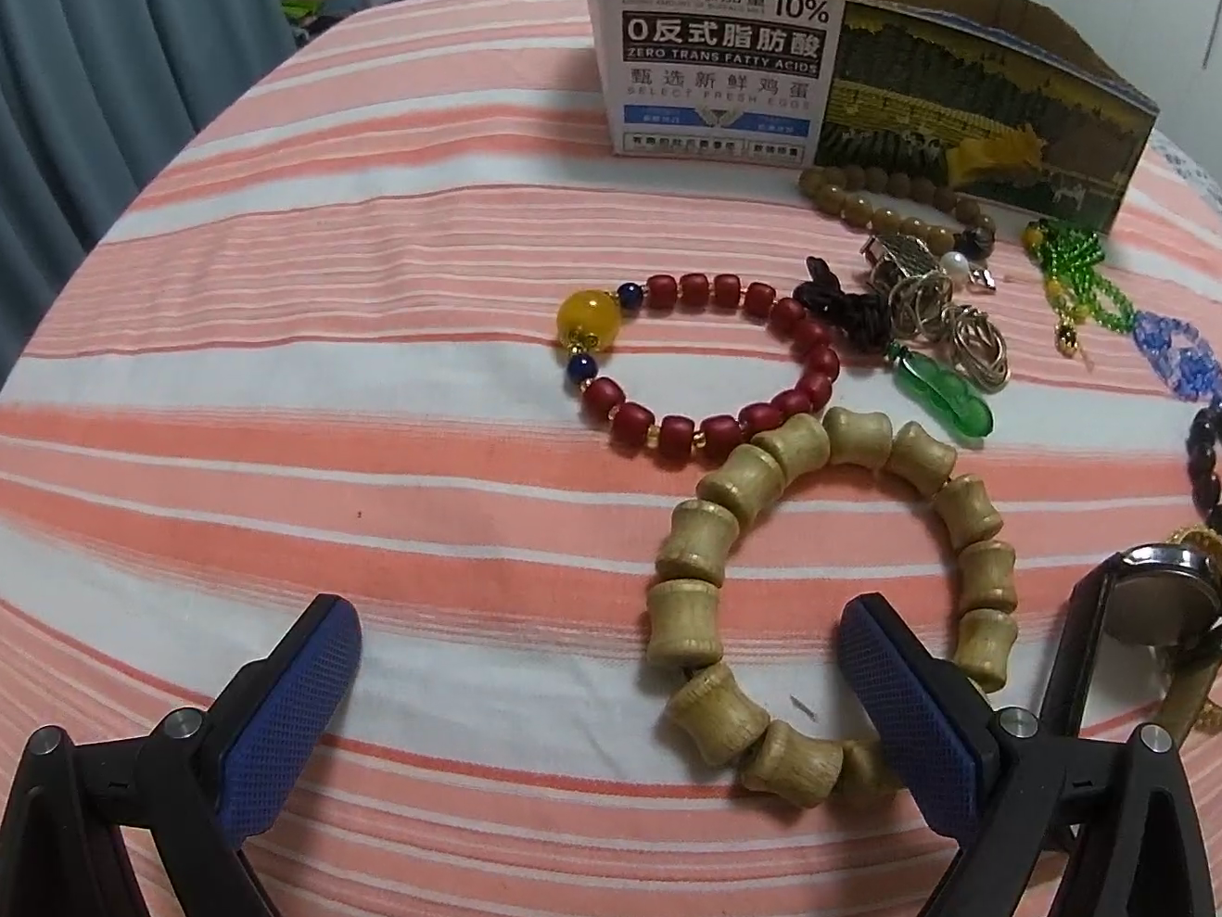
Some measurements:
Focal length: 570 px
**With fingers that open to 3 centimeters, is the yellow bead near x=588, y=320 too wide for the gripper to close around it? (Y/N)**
N

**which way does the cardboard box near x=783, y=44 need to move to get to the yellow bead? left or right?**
left

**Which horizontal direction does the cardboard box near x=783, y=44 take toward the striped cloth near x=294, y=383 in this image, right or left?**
left

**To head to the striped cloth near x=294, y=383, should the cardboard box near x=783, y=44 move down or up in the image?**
down

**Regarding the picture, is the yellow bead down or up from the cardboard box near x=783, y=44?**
down

